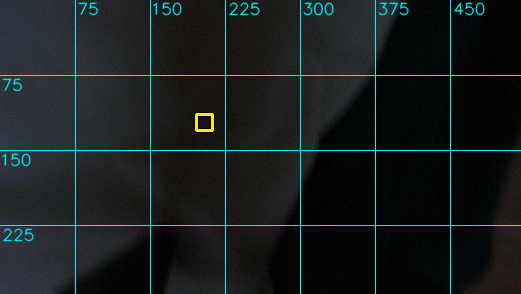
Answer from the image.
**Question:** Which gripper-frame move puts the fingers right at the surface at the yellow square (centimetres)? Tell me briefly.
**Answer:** Travel 1.9 cm to the left, 3.9 cm up and 1.7 cm forward.

